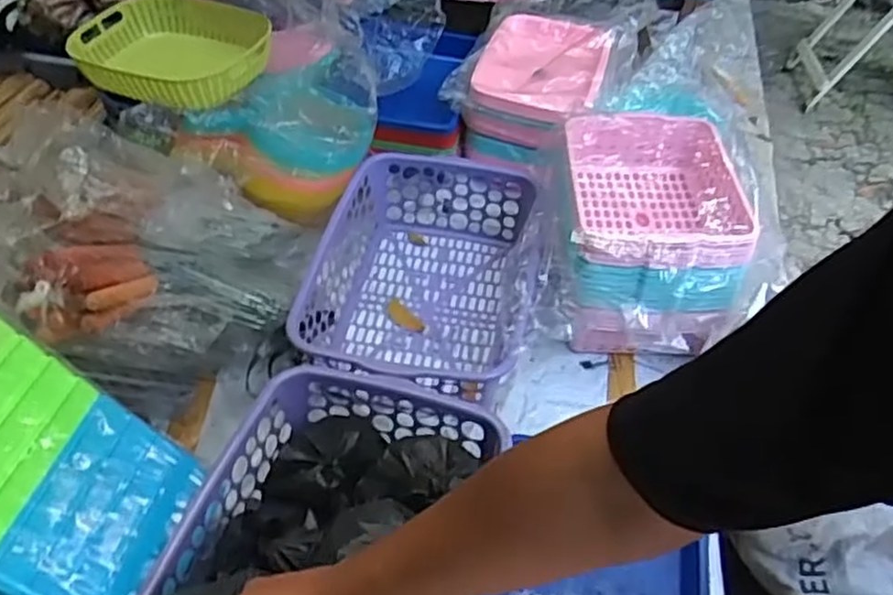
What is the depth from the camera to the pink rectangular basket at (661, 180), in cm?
104.1
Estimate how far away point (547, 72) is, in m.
1.277
